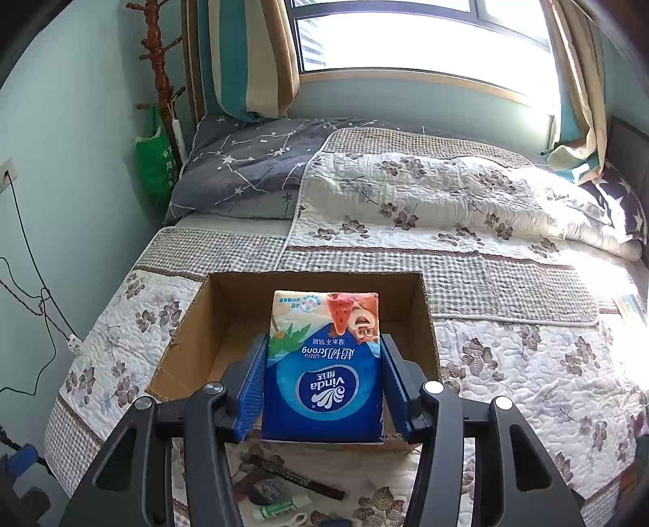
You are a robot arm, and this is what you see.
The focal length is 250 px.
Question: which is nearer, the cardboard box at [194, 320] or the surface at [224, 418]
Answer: surface at [224, 418]

